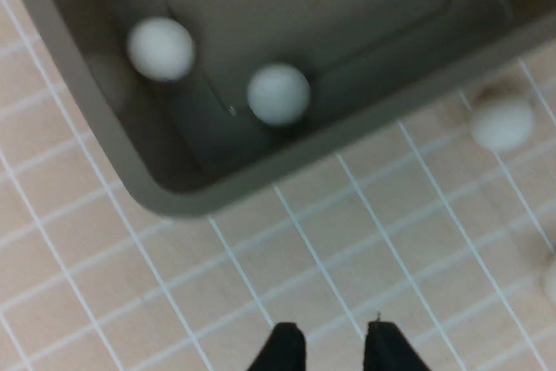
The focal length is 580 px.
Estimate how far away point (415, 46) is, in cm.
39.7
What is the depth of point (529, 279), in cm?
39.8
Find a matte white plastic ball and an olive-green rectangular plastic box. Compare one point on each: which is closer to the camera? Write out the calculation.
Matte white plastic ball: at (502, 122), depth ≈ 36.9 cm
Olive-green rectangular plastic box: at (185, 202), depth ≈ 29.3 cm
Compare the depths: 29.3 < 36.9
Answer: olive-green rectangular plastic box
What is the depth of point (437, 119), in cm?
39.8
